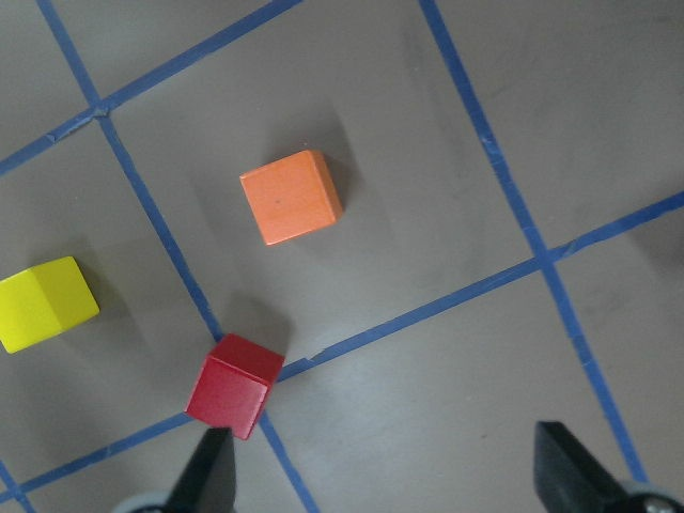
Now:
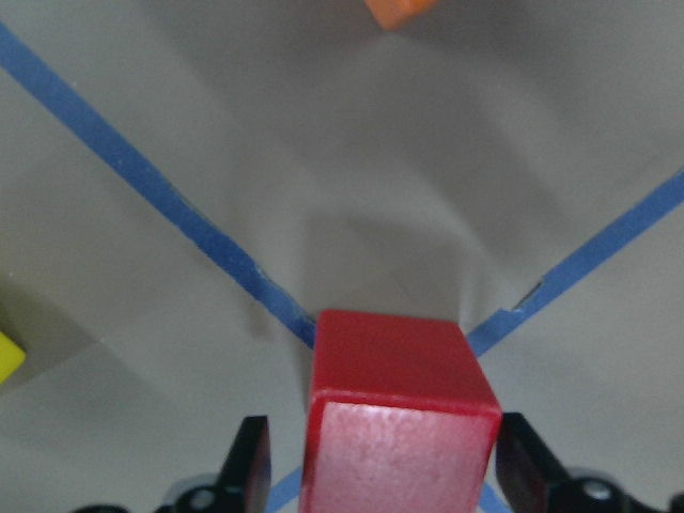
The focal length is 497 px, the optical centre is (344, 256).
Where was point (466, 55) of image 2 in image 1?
[311, 252]
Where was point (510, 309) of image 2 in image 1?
[308, 359]
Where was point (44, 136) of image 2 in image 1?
[144, 229]
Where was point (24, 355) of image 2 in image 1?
[98, 310]
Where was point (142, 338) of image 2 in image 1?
[150, 321]
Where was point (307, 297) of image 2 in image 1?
[225, 326]
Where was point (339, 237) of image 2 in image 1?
[245, 305]
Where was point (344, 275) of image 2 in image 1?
[243, 321]
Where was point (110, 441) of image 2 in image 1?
[116, 364]
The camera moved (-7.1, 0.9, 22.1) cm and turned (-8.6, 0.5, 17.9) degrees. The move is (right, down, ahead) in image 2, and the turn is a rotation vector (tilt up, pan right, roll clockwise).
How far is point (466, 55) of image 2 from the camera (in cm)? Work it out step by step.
Same point in image 1: (311, 252)
Lens distortion: small
Without the rotation = (311, 252) rotated by (8.6, -0.5, -17.9) degrees = (295, 189)
Disparity in x = 295 - 466 = -171 px
Pixels from centre = 295 - 344 = -49 px
Depth = (focal length · move right - pixels from centre · move ahead) / disparity = (497 · (-7.1) - (-49) · 22.1) / (-171) = (-3528.7 - (-1082.9)) / (-171) = -2445.8 / (-171) = 14.3 cm
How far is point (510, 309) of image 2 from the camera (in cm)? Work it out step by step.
Same point in image 1: (308, 359)
Lens distortion: small
Without the rotation = (308, 359) rotated by (8.6, -0.5, -17.9) degrees = (326, 291)
Disparity in x = 326 - 510 = -184 px
Pixels from centre = 326 - 344 = -18 px
Depth = (focal length · move right - pixels from centre · move ahead) / disparity = (497 · (-7.1) - (-18) · 22.1) / (-184) = (-3528.7 - (-397.8)) / (-184) = -3130.9 / (-184) = 17.0 cm
